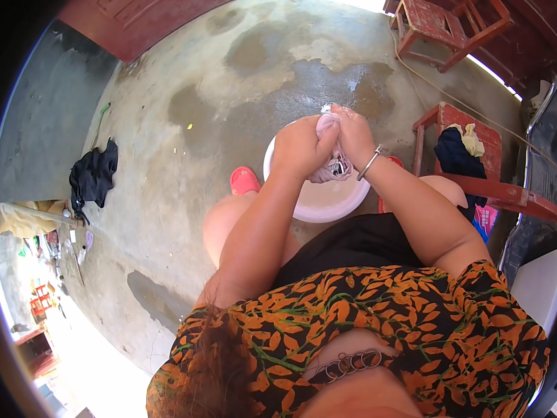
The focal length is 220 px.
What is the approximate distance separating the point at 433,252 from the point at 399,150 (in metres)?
0.63

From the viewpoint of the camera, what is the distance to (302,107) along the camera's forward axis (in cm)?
78.7

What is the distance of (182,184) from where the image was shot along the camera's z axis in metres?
0.87

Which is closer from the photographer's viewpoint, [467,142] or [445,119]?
[467,142]

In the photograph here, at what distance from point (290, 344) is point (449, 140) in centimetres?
54.5

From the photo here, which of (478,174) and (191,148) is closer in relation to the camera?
(478,174)

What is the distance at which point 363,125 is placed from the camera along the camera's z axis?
300 millimetres

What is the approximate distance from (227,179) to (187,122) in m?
0.36

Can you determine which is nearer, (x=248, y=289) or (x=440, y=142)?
(x=248, y=289)

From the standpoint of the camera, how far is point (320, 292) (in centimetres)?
23.2

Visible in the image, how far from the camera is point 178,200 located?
875mm

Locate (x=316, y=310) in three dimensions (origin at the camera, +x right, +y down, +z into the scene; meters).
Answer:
(0.038, 0.110, 0.212)

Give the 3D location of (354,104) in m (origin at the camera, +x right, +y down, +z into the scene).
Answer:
(0.288, -0.427, 0.751)

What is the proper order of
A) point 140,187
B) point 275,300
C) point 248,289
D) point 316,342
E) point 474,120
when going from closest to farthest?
point 316,342, point 275,300, point 248,289, point 474,120, point 140,187

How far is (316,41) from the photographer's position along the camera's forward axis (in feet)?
2.49

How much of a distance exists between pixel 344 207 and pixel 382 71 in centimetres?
65.6

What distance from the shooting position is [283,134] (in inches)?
12.55

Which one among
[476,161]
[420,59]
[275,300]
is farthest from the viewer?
[420,59]

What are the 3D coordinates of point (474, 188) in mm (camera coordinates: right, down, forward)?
(424, -51, 323)

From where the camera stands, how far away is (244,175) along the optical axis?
78.8 cm

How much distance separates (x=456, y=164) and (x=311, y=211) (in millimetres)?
462

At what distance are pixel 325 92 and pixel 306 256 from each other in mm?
671

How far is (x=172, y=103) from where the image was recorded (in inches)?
34.65
